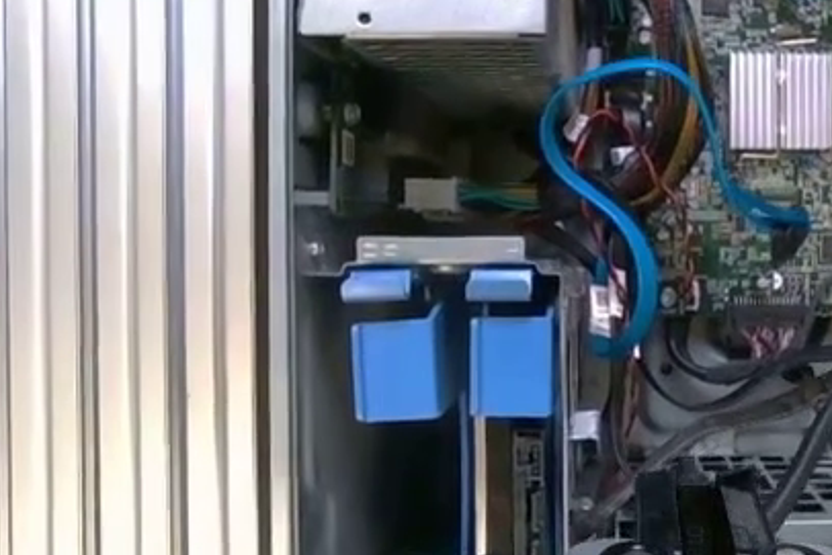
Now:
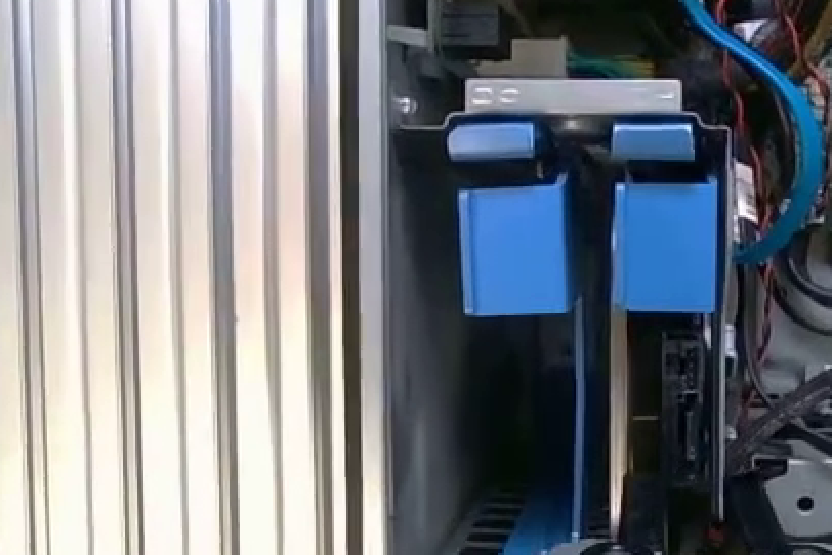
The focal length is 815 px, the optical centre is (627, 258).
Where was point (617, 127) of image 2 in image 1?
[474, 274]
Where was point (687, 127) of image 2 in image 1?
[527, 274]
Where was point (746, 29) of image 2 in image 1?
[620, 154]
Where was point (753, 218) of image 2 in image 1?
[620, 315]
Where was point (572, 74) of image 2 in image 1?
[462, 208]
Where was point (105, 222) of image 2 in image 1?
[70, 308]
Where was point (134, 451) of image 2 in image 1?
[93, 513]
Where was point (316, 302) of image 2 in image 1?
[259, 378]
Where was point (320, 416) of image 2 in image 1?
[262, 479]
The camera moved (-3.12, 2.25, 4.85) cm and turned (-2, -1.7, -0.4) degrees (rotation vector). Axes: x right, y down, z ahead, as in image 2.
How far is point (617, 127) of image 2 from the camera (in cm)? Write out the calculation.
Same point in image 1: (474, 274)
Lens distortion: small
With the camera's turn undone = (474, 274) rotated by (2, 1.7, 0.4) degrees = (499, 245)
Disparity in x = 499 - 617 = -118 px
Pixels from centre = 499 - 627 = -128 px
Depth = (focal length * move right - pixels from centre * move ahead) / disparity = (815 * (-3.12) - (-128) * 4.85) / (-118) = (-2542.8 - (-620.8)) / (-118) = -1922 / (-118) = 16.3 cm
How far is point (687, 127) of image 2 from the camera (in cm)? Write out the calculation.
Same point in image 1: (527, 274)
Lens distortion: small
With the camera's turn undone = (527, 274) rotated by (2, 1.7, 0.4) degrees = (551, 245)
Disparity in x = 551 - 687 = -136 px
Pixels from centre = 551 - 627 = -76 px
Depth = (focal length * move right - pixels from centre * move ahead) / disparity = (815 * (-3.12) - (-76) * 4.85) / (-136) = (-2542.8 - (-368.6)) / (-136) = -2174.2 / (-136) = 16.0 cm
